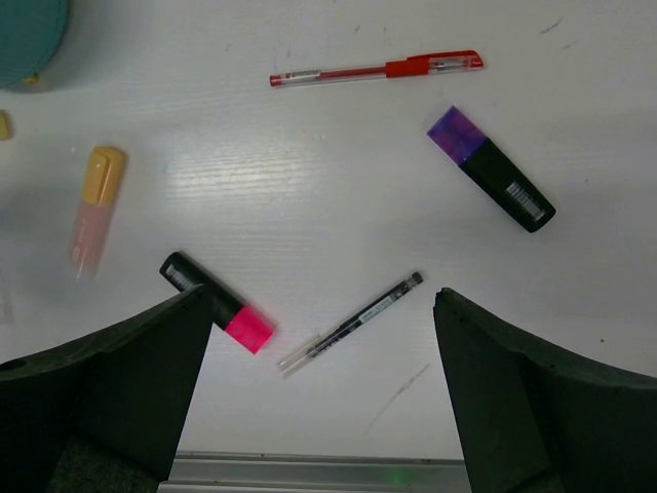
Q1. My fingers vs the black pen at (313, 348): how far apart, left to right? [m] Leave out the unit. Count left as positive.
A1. 0.014

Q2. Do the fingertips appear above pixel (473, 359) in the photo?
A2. yes

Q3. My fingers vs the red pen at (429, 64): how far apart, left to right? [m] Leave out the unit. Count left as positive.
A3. -0.068

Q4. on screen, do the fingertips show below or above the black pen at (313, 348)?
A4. above

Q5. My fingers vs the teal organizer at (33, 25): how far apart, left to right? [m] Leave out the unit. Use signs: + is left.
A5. 0.201

